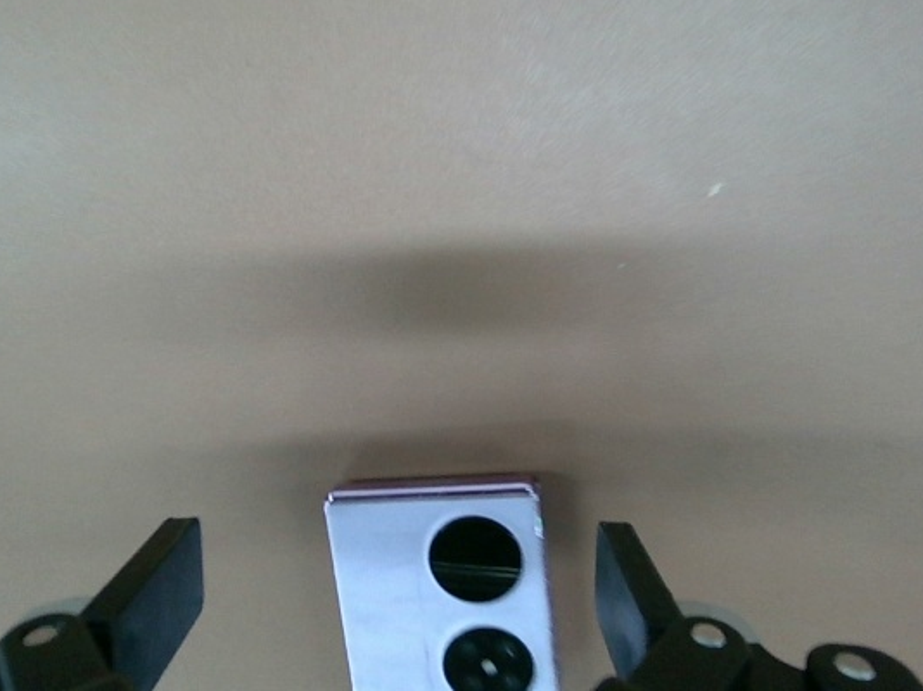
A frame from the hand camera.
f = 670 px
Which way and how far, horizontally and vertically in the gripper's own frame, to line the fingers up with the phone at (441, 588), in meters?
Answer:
Right 0.010 meters; down 0.043 meters.
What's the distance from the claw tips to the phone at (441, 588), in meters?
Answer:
0.068 meters.
